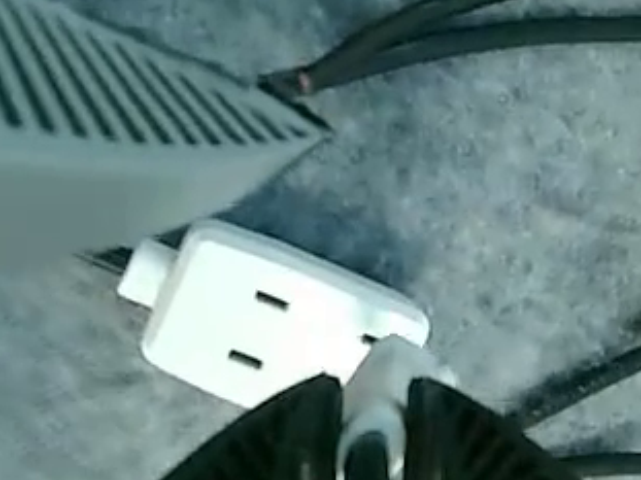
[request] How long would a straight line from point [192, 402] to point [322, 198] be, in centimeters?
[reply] roughly 5.0 cm
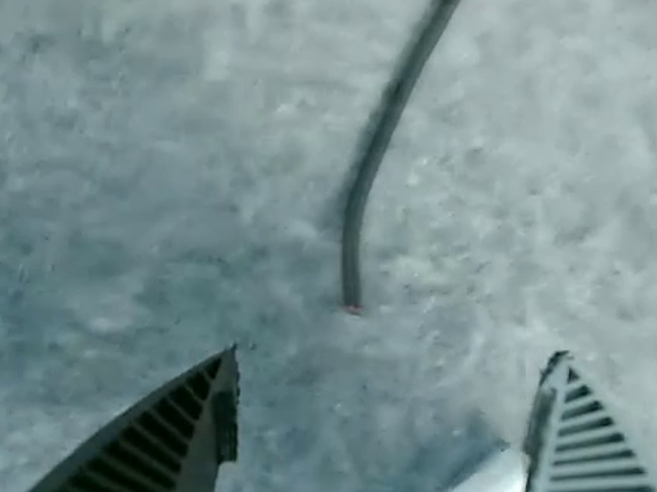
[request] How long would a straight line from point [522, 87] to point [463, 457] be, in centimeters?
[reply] roughly 12.5 cm
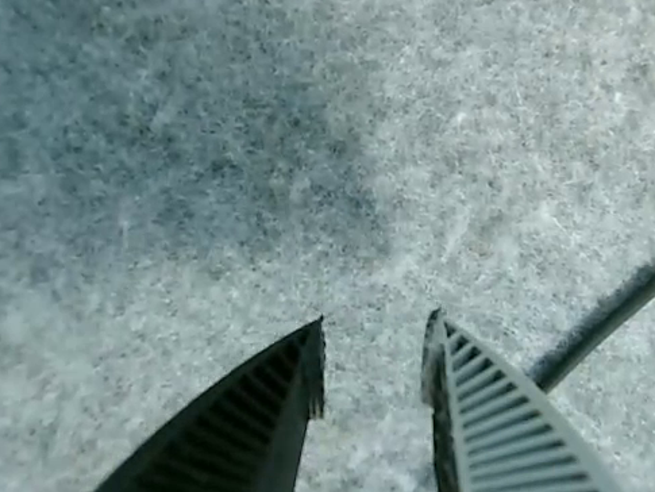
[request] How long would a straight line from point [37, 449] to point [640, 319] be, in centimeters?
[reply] roughly 18.1 cm
